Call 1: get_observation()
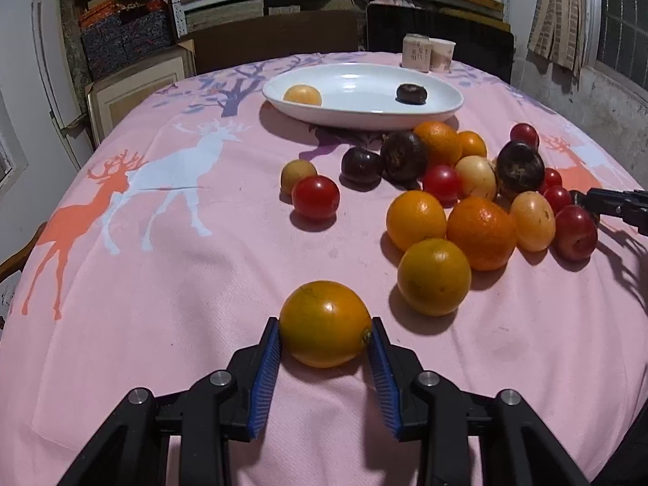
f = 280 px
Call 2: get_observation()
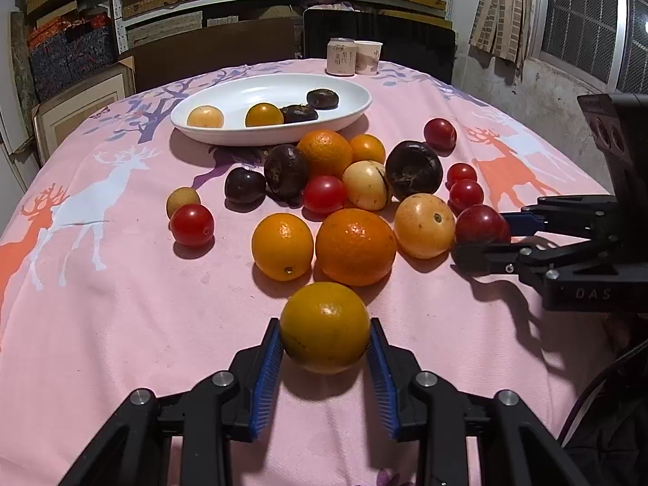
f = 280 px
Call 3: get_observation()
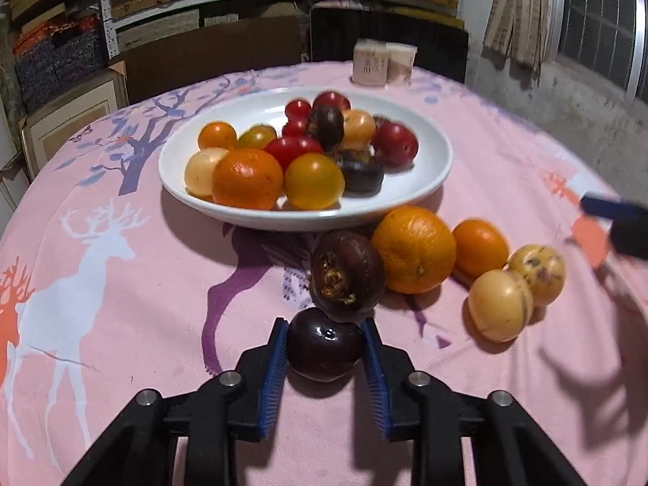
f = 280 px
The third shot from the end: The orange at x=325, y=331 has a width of 3.6 cm.
